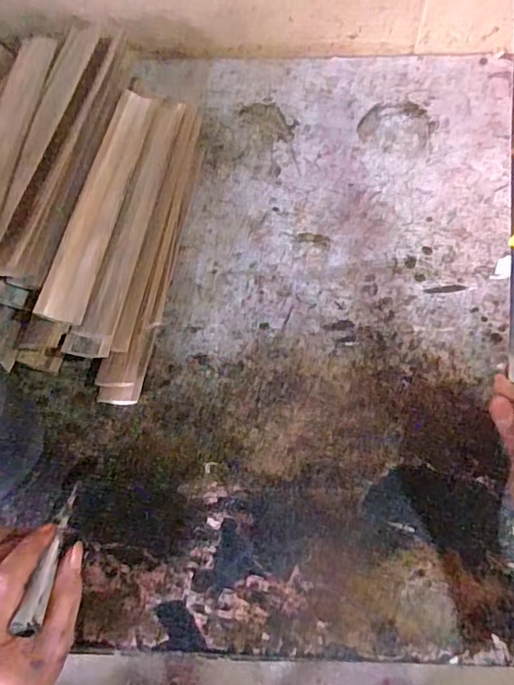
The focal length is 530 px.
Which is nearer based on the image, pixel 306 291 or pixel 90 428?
pixel 90 428

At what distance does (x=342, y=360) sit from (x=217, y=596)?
24.2cm

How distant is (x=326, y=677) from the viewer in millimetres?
845

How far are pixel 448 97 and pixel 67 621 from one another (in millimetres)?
731

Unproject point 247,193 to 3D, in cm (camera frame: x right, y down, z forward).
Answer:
(-1.2, -18.1, 63.9)

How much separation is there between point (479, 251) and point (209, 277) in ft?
0.986

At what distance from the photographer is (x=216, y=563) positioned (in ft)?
1.411

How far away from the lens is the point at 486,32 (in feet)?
2.352

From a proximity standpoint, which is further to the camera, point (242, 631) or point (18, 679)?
point (242, 631)

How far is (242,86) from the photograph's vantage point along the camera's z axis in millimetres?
731

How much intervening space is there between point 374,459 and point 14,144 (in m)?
0.482

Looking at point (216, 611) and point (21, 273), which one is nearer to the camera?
point (216, 611)

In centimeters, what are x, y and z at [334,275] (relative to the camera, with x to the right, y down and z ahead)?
(8.5, -7.3, 57.6)

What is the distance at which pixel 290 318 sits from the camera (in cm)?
55.1

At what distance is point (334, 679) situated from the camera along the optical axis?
0.845 m

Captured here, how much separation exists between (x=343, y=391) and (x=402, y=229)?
8.52 inches

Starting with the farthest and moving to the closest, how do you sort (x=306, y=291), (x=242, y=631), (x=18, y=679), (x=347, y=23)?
1. (x=347, y=23)
2. (x=306, y=291)
3. (x=242, y=631)
4. (x=18, y=679)

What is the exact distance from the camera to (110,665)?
0.864 m

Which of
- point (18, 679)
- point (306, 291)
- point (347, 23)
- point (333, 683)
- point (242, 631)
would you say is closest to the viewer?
point (18, 679)

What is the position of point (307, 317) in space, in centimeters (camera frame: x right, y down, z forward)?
(5.3, -2.6, 55.1)

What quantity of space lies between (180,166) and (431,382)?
37.3 cm

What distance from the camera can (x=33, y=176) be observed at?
530 mm

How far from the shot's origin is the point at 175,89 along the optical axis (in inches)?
28.66
